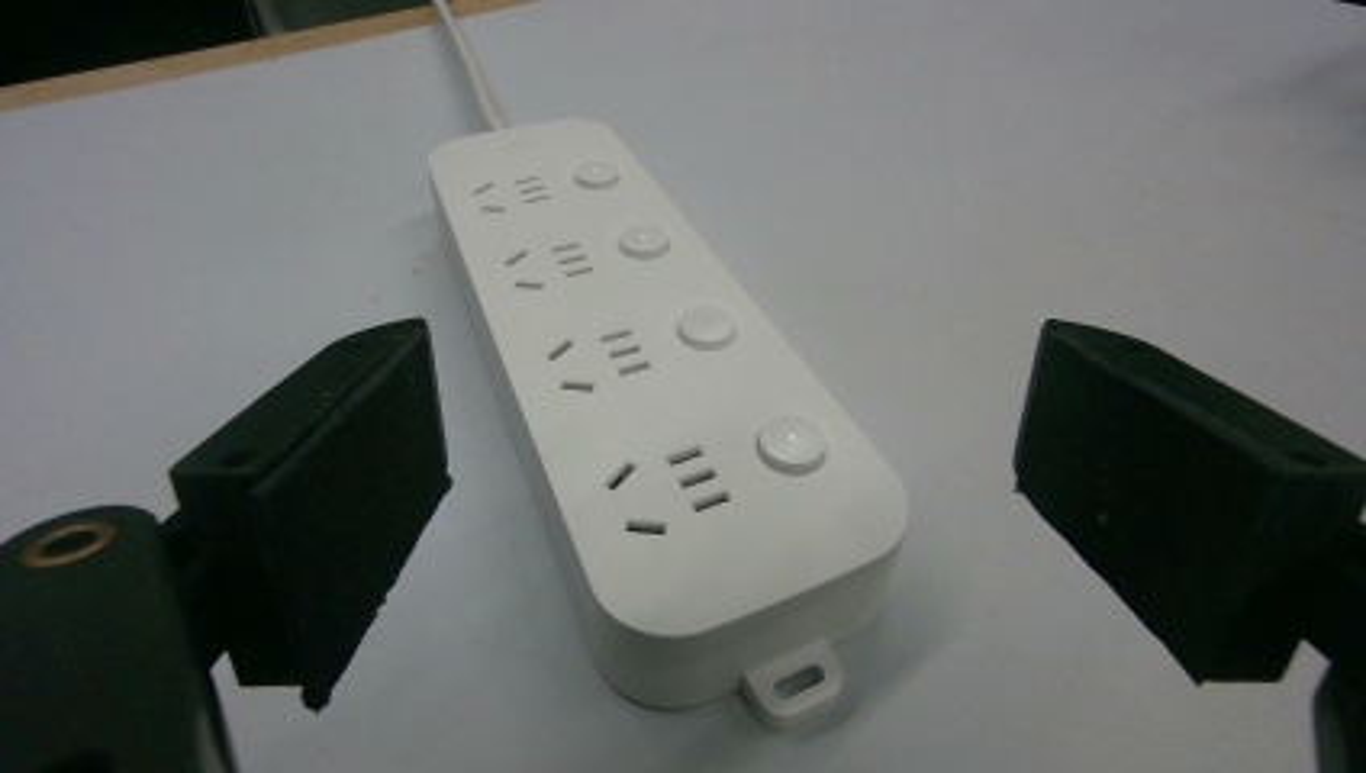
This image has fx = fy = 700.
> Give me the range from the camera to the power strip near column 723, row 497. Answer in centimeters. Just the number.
14.2
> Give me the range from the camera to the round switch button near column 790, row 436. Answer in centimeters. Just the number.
15.1
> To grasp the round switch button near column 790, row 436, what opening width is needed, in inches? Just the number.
0.6
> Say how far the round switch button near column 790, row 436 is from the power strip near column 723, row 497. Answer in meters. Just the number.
0.021
